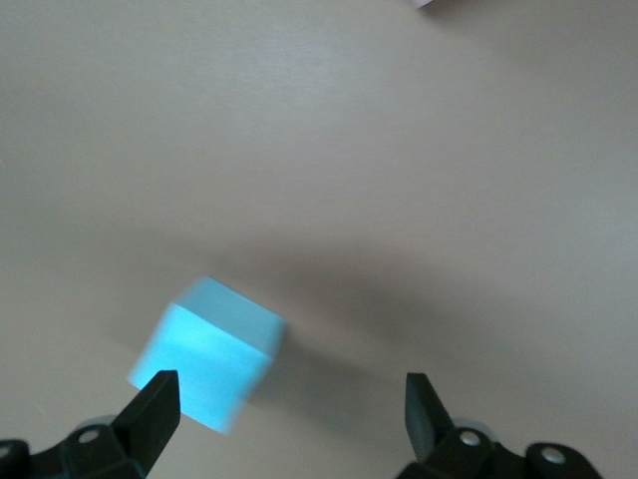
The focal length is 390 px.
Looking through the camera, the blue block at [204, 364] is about 22.4 centimetres away.
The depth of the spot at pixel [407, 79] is 24.9 centimetres.
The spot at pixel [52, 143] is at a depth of 26.5 centimetres.
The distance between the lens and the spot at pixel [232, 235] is 27.1 centimetres.
